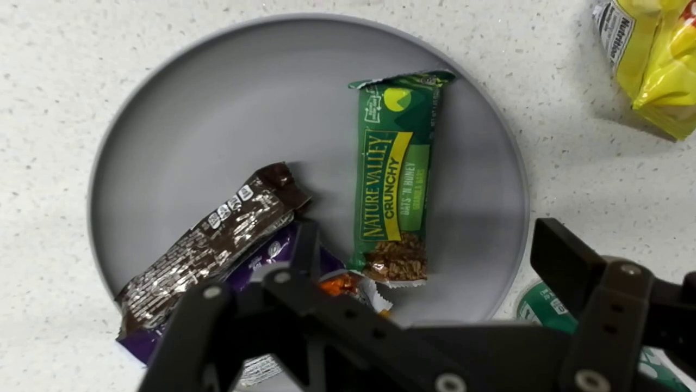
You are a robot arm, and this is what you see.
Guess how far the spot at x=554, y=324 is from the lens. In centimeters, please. 24.6
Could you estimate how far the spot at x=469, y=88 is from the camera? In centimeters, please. 22.7
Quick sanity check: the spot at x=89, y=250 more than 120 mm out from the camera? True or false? True
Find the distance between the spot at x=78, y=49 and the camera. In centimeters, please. 20.5
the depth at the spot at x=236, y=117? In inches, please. 8.8
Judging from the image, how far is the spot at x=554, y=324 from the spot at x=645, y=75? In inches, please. 5.9
